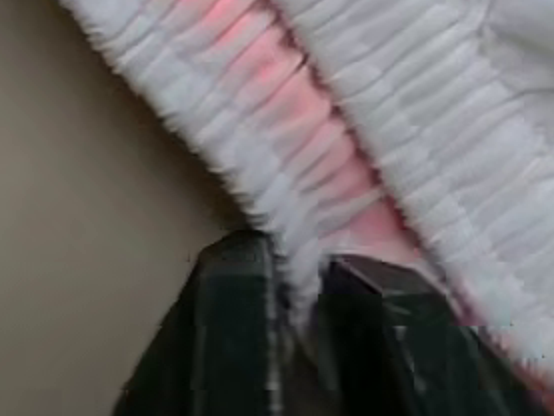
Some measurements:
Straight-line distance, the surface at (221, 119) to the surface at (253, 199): 1.0cm.
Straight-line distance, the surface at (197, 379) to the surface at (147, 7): 4.6cm.
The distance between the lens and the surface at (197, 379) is 6.5cm.
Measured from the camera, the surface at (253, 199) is 9.2cm away.
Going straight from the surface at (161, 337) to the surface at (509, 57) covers 6.7cm.
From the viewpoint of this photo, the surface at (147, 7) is 9.1cm away.
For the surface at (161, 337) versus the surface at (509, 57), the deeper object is the surface at (509, 57).
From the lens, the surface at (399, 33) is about 9.8cm away.
